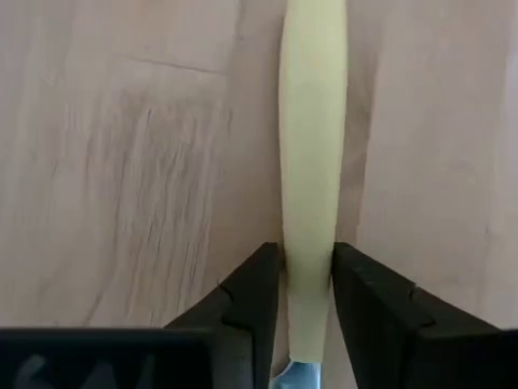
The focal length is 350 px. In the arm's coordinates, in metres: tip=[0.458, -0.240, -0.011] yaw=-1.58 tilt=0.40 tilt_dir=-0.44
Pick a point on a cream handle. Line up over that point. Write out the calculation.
Cream handle: pixel (314, 36)
Going straight down, the gripper lands at: (302, 255)
Offset right in the picture: about -0.002 m
Offset up in the picture: about 0.062 m
Picture right, in the arm's axes = (cos(yaw), sin(yaw)) = (cos(-1.58), sin(-1.58)) = (-0.009, -1.000)
Picture up, in the arm's axes = (-sin(yaw), cos(yaw)) = (1.000, -0.009)
Move = offset right * picture right + offset up * picture up = -0.002 * (-0.009, -1.000) + 0.062 * (1.000, -0.009) = (0.062, 0.001) m
New position = tip + move = (0.458, -0.240) + (0.062, 0.001) = (0.520, -0.239) m
Distance to move = sqrt(0.062^2 + 0.001^2) = 0.062 m
Lined up before the move (within 0.02 m)? 0.062 >= 0.02, so no
